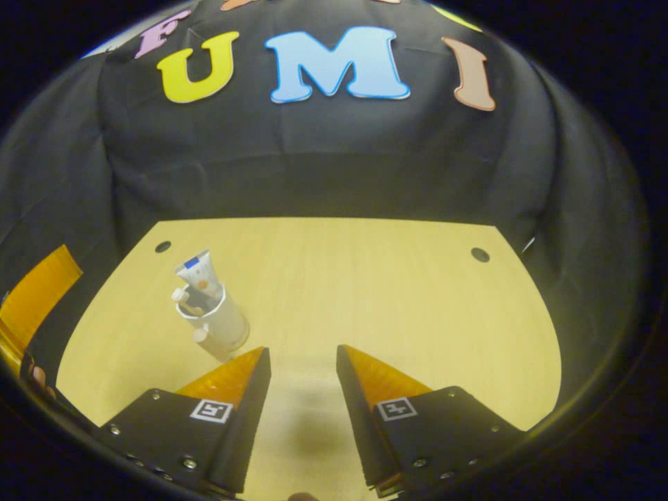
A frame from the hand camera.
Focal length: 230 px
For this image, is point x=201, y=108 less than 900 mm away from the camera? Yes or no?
Yes.
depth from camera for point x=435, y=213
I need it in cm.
61.7 cm.
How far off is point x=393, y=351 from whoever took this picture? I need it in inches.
11.7 in.
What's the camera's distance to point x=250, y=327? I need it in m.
0.326 m.
